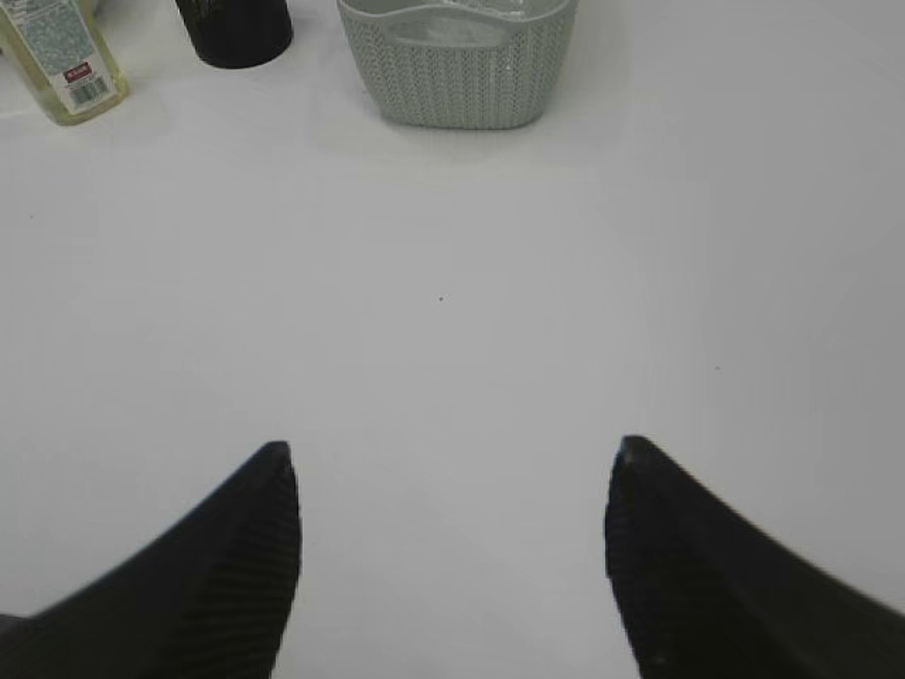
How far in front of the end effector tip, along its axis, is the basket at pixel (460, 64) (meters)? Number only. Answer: 0.352
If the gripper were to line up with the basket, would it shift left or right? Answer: right
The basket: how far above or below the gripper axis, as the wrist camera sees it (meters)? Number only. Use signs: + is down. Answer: -0.035
